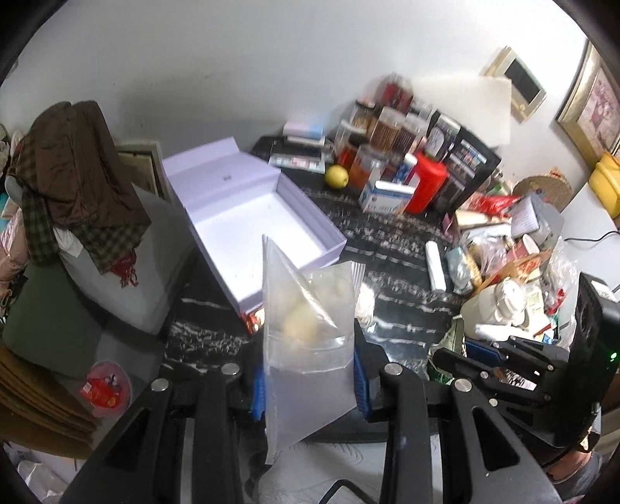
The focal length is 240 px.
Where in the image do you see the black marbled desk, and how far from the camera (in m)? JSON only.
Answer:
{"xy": [395, 240], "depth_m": 0.528}

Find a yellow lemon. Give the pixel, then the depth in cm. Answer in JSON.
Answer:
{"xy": [336, 176], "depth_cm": 54.5}

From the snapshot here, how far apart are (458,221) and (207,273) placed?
2.008ft

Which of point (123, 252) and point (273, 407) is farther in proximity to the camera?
point (123, 252)

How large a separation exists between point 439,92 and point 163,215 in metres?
1.002

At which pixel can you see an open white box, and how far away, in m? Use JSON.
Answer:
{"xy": [264, 220], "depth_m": 0.473}

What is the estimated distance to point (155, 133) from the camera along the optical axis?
66.5cm

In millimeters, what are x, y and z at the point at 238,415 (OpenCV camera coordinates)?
(-23, 49, 63)

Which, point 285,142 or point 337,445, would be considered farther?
point 285,142

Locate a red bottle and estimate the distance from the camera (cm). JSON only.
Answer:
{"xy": [426, 182], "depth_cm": 50.4}

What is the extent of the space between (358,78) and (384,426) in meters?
0.798

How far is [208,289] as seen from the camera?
0.377 meters

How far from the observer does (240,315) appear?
0.355 m

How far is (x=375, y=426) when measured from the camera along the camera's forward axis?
1.007 ft

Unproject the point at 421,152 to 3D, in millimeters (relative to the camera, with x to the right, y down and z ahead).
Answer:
(279, -275, 502)

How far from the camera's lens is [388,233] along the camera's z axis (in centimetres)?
53.5

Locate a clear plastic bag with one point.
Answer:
[308,333]

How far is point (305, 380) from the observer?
0.305 feet

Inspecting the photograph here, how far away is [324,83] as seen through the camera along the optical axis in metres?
0.527

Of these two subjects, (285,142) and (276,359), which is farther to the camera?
(285,142)

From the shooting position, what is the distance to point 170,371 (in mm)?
291

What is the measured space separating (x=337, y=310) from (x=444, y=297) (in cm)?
46.9
